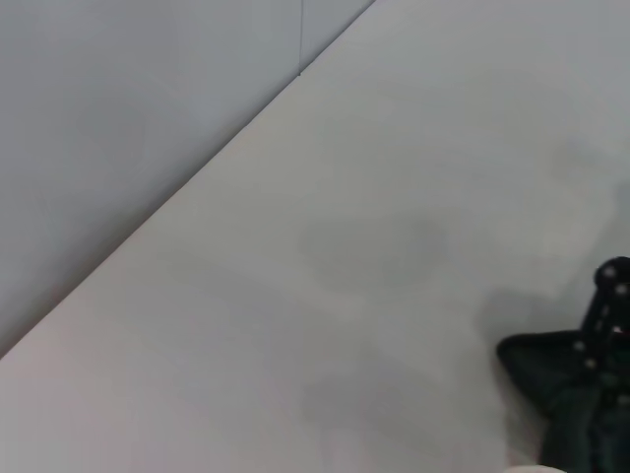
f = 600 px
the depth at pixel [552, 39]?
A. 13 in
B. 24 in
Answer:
B
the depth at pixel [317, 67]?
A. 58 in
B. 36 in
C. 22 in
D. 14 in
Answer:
C
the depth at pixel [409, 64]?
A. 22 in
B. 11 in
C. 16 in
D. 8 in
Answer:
A
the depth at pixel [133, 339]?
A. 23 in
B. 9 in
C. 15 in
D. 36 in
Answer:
C
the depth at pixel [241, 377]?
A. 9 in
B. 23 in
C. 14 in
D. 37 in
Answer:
C
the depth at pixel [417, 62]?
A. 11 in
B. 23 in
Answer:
B
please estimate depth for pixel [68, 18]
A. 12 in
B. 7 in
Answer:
A
